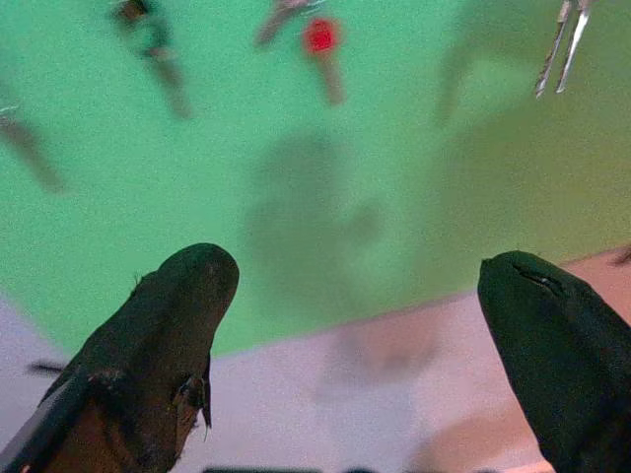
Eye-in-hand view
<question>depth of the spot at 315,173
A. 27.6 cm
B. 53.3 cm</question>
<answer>A</answer>
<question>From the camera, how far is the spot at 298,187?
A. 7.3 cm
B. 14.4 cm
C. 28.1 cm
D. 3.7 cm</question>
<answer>C</answer>
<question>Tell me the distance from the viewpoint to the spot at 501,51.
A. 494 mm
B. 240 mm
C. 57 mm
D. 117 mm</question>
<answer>B</answer>
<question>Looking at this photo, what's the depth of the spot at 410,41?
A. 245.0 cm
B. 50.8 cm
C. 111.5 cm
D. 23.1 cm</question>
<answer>D</answer>
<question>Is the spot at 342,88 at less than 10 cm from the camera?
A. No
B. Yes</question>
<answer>A</answer>
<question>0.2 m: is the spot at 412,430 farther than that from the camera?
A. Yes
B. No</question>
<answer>A</answer>
